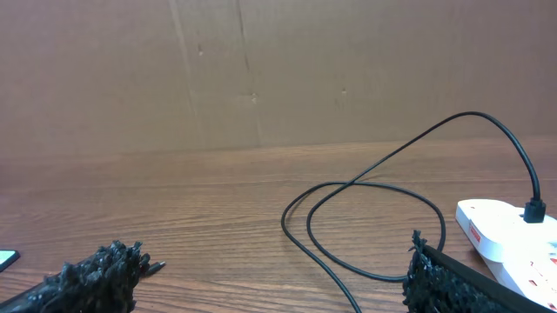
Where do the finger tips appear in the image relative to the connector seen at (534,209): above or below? In the image, the finger tips are below the connector seen at (534,209).
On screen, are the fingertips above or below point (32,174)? In the 2D image, the fingertips are below point (32,174).
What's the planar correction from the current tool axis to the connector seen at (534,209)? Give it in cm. Shift 23.8 cm to the right and 8.2 cm down.
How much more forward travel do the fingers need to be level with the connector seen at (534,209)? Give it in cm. Roughly 14.5 cm.
